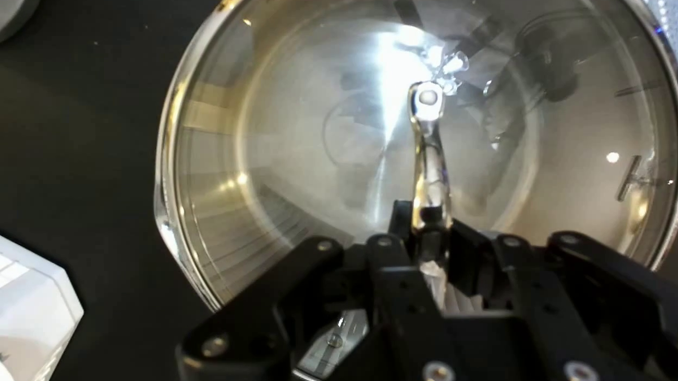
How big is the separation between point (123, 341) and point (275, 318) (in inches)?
14.35

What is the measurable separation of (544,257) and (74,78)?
343 mm

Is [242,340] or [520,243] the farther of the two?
[520,243]

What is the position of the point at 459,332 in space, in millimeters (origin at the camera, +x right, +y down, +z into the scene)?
(27, 32, 90)

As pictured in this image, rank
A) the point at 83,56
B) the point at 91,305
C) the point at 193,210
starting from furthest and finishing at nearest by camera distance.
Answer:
the point at 91,305 → the point at 83,56 → the point at 193,210

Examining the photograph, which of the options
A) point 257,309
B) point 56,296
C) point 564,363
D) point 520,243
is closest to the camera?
point 564,363

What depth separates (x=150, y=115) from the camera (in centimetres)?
31.4

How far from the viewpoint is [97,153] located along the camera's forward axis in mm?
326

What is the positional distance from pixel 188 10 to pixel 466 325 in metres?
0.29

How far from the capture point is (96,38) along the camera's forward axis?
0.30 metres

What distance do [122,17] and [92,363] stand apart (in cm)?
32.2

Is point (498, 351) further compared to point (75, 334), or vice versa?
point (75, 334)

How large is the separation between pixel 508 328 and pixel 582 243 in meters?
0.05

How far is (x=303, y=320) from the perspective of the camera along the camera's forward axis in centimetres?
10.4

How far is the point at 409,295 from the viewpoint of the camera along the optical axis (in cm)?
9.4

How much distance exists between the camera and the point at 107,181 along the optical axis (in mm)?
333

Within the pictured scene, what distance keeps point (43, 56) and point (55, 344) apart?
23.0 cm

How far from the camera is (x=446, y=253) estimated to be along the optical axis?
4.99 inches

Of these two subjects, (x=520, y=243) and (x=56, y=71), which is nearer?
(x=520, y=243)

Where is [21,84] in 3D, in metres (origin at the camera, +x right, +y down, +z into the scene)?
(-0.246, -0.083, 0.312)

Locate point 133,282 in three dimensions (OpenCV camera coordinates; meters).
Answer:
(-0.185, 0.083, 0.362)

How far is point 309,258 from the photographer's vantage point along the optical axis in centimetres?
11.7

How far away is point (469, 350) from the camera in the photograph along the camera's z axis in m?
0.09
